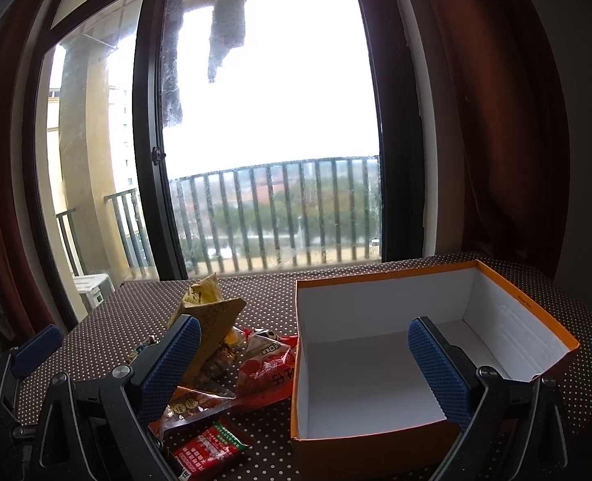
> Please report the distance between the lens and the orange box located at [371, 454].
roughly 11.9 centimetres
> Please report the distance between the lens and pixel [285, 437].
roughly 21.2 centimetres
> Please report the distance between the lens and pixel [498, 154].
roughly 41.5 centimetres
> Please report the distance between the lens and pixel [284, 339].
roughly 30.9 centimetres
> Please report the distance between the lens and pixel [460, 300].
roughly 33.5 centimetres
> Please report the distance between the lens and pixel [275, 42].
roughly 59.4 centimetres
